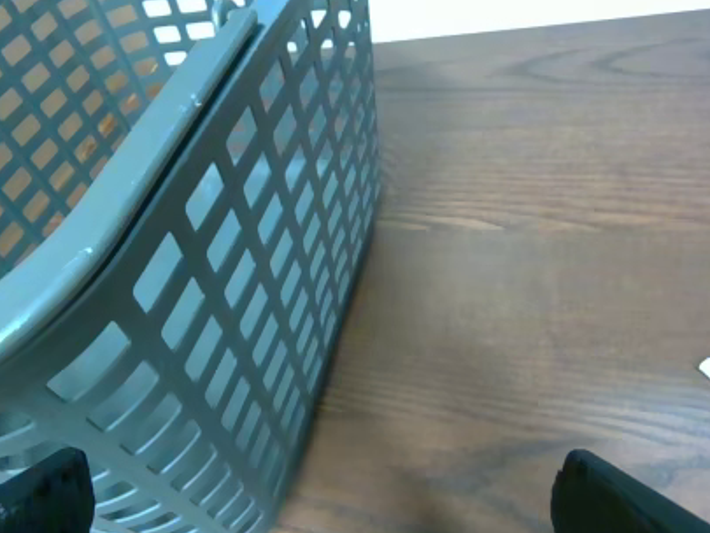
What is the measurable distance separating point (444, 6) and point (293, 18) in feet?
1.782

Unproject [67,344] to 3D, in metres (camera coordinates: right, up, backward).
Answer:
(-0.077, -0.021, -0.147)

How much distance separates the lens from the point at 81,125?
474 millimetres

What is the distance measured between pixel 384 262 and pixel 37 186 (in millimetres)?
288

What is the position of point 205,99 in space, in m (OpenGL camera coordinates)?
(-0.044, 0.049, -0.166)

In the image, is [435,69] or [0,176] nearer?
[0,176]

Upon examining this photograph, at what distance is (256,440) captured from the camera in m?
0.281

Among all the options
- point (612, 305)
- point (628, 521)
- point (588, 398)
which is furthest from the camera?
point (612, 305)

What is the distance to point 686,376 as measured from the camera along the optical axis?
37.6cm

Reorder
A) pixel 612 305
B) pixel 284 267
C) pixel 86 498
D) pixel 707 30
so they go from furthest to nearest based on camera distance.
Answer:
pixel 707 30
pixel 612 305
pixel 284 267
pixel 86 498

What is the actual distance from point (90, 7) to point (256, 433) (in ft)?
1.309

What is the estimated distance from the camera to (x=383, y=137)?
60.8 cm

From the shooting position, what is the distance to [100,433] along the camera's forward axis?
0.177 metres

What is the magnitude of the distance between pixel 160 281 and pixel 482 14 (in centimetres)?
63.8

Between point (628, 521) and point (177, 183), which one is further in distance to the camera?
point (177, 183)

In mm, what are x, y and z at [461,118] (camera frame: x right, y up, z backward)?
(110, 154, -604)

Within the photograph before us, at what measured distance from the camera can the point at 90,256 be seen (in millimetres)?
124

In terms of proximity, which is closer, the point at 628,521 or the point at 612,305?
the point at 628,521

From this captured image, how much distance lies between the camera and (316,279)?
34.1 centimetres

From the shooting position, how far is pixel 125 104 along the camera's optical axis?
51.7 centimetres

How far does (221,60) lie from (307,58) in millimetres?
100

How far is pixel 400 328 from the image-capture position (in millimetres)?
441

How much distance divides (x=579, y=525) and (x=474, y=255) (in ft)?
1.309
